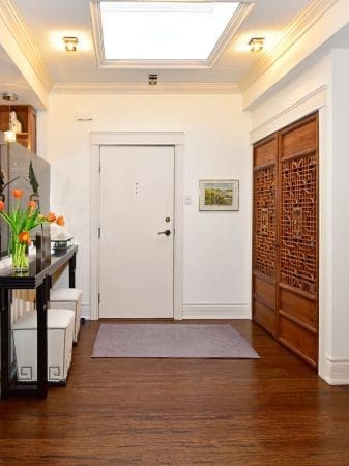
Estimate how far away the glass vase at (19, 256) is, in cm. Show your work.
Endpoints: (19, 241), (19, 272)
True span ≈ 19.2 cm
Span in pixels = 272 - 241 = 31 px
Focal length ≈ 420 px
Depth = focal length · true span / span in pixels = 420 · 19.2 / 31 = 260.1 cm
